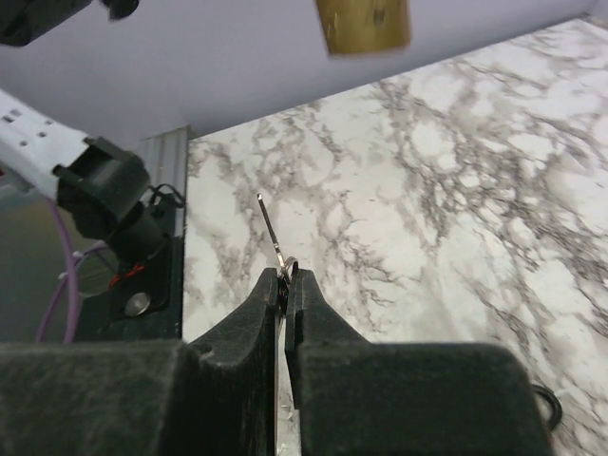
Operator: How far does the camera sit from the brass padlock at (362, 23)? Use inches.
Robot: 4.8 inches.
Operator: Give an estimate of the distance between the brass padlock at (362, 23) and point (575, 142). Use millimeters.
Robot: 444 millimeters.
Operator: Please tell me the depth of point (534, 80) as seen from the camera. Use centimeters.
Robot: 54.3 centimeters.
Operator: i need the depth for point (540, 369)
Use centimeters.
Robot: 29.2 centimeters.
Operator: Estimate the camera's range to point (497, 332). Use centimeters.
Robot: 31.8 centimeters.
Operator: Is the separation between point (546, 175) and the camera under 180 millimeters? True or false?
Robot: False.
